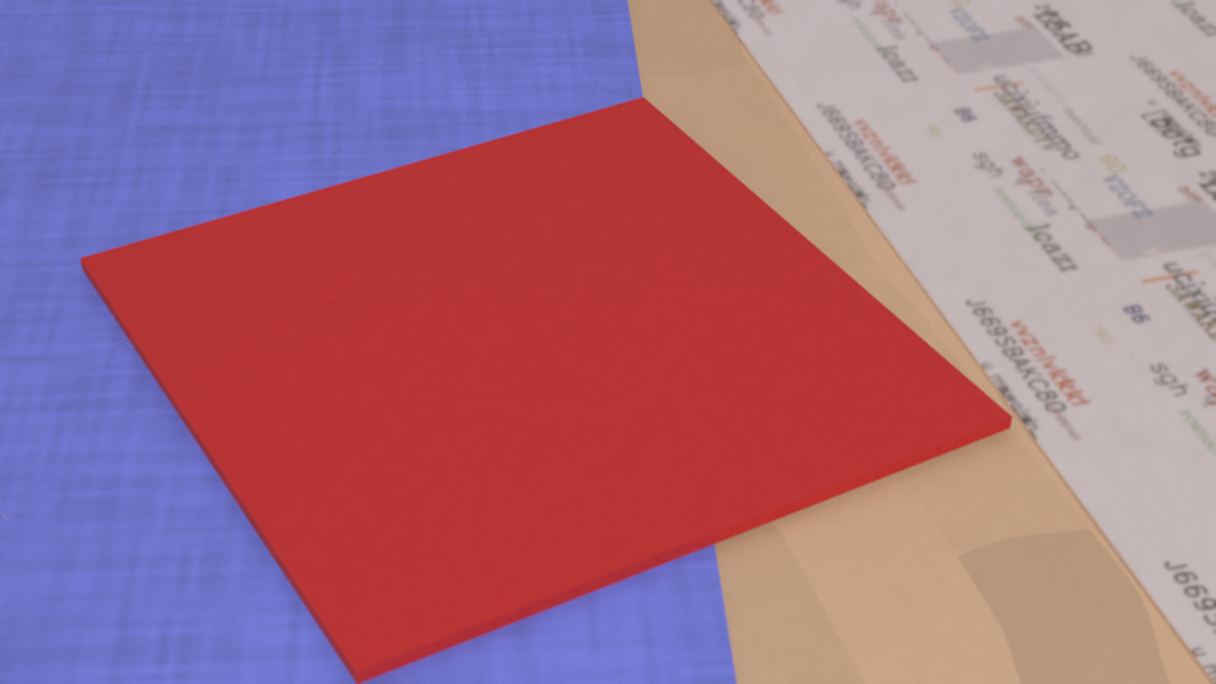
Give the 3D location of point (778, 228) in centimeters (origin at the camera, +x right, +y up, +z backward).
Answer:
(2.7, 1.8, -34.2)

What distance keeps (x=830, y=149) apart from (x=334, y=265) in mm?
1429

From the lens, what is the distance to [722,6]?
193.1cm

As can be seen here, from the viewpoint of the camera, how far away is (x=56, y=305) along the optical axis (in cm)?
32.7

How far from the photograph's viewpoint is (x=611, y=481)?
292 millimetres

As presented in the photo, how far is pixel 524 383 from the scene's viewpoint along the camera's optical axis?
12.16 inches

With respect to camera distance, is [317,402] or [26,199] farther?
[26,199]

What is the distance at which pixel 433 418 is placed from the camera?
0.302 m

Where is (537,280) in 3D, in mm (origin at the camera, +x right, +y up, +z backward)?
(-11, 9, -330)

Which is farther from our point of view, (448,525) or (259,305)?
(259,305)

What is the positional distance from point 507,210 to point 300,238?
0.034 meters

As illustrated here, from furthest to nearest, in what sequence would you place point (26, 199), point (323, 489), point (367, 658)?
point (26, 199) > point (323, 489) > point (367, 658)

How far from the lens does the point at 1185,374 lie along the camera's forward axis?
1501 mm

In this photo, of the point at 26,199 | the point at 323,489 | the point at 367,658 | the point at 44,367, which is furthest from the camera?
the point at 26,199

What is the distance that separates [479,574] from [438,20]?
155 mm

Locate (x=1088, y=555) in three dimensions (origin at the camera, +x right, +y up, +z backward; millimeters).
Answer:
(64, -29, -285)

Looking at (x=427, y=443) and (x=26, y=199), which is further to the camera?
(x=26, y=199)

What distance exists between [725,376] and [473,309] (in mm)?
41

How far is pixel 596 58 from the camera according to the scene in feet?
1.279

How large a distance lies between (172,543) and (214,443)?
0.061 feet

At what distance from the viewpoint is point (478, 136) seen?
1.206 feet

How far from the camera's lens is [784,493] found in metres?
0.290

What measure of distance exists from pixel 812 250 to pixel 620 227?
0.101 ft
